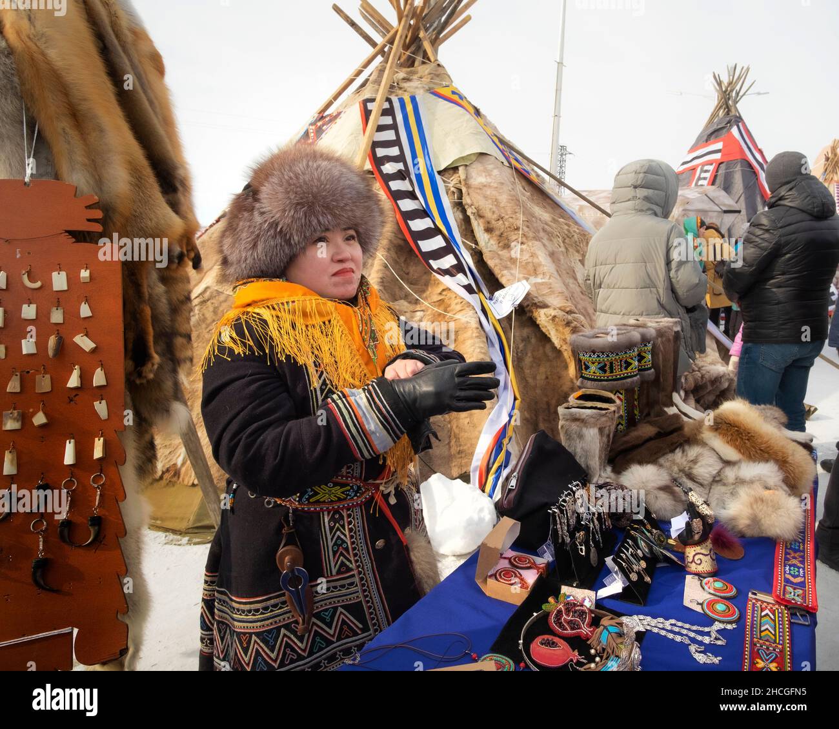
**How much distance separates the camera from the spot at pixel (697, 472)?
A) 812 mm
B) 429 mm
C) 1540 mm
D) 226 mm**
C

**Tell me the distance between the orange fringed scarf located at (317, 338) and the silver necklace located at (684, 634).
A) 6190 mm
B) 3109 mm
C) 784 mm
D) 1561 mm**
C

**How far is the orange fringed scarf from me, looking through this camera?
A) 994 mm
B) 580 mm
C) 197 mm
D) 338 mm**
A

**From the spot at pixel (545, 454), how far is the gray fur hat located at (296, 211)?
A) 756 mm
B) 353 mm
C) 1617 mm
D) 165 mm**
A

**camera to the gray fur hat located at (296, 211) distance pls
A) 232 mm
B) 2187 mm
C) 490 mm
D) 1035 mm**
D

**How far apart, point to point, are the spot at pixel (386, 514) and the spot at pixel (697, 472)?
A) 883 mm
B) 590 mm**
A

**camera to the silver necklace located at (684, 634) distance pls
A) 310 mm
B) 170 mm
C) 1033 mm
D) 566 mm**
C

**What depth does the camera see the spot at pixel (545, 454) at?
A) 1386 mm
B) 316 mm
C) 662 mm**
A

